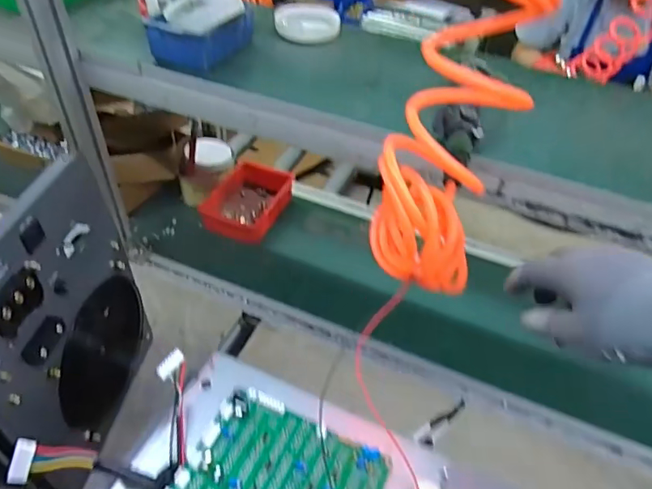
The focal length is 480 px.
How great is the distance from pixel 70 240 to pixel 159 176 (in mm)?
435

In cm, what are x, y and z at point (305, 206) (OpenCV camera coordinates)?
(-4.6, -8.7, 109.8)

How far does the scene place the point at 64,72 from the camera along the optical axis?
676 millimetres

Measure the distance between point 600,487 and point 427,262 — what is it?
1.630ft

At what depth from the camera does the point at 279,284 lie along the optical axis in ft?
2.914

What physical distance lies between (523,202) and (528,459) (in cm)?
38.7

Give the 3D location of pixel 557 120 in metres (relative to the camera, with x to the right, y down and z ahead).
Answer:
(0.298, -0.160, 0.623)

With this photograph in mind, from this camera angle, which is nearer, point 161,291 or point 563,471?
point 563,471

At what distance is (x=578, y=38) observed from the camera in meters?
1.345

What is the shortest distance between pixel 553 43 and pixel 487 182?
109.3 cm

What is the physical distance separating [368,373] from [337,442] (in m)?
0.372

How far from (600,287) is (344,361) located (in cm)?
54.6

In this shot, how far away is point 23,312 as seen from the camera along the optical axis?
18.59 inches

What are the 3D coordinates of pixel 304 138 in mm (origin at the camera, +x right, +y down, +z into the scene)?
(-29, -141, 642)

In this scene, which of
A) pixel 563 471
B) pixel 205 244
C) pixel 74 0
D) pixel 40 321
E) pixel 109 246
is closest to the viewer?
pixel 40 321

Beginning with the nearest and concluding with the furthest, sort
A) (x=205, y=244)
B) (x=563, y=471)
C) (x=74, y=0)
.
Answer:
(x=563, y=471) → (x=74, y=0) → (x=205, y=244)

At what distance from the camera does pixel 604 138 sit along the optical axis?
0.591 meters

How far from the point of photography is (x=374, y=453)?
16.82 inches

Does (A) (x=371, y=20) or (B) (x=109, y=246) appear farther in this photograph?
(A) (x=371, y=20)

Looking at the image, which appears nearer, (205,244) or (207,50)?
(207,50)

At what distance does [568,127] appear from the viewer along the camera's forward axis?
0.614m

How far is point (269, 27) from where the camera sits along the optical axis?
76.8cm

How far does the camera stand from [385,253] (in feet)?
1.529
